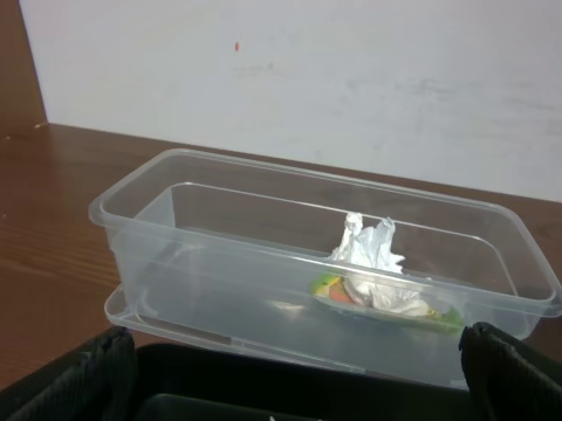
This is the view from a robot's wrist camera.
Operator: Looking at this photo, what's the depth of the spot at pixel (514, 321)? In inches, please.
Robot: It's 8.8in away.
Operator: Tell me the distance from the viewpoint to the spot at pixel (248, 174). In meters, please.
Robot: Looks like 0.365m.
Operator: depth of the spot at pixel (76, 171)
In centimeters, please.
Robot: It's roughly 54.8cm from the lens.
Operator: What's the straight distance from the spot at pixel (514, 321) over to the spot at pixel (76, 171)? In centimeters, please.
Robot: Best guess: 55.3cm.
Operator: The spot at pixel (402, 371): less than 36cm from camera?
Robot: Yes
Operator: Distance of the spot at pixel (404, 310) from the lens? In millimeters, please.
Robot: Roughly 240mm.
